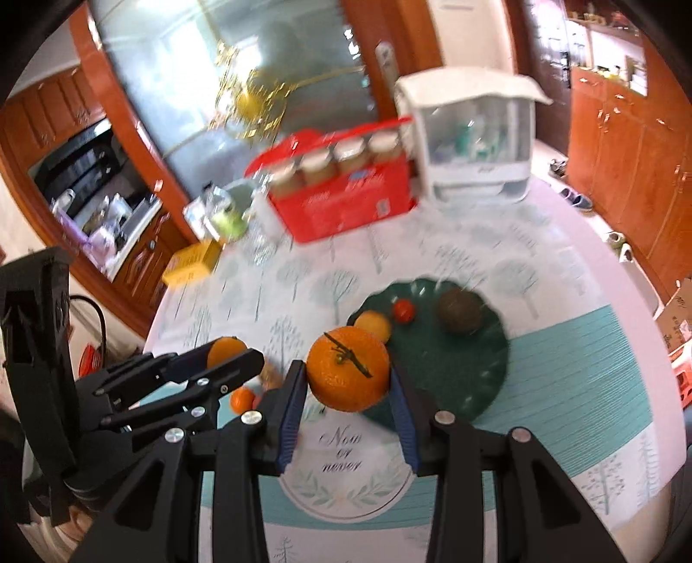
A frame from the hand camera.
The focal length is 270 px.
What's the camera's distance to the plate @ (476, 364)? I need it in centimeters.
I'd estimate 32.0 cm.
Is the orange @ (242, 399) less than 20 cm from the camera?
no
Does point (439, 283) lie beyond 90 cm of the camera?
no
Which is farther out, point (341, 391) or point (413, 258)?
Farther: point (413, 258)
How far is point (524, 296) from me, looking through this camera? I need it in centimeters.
Point (524, 296) sits about 36.5 cm away.
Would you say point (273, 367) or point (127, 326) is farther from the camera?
Point (127, 326), it's more distant.
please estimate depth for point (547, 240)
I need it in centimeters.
I'd say 41.1 cm.
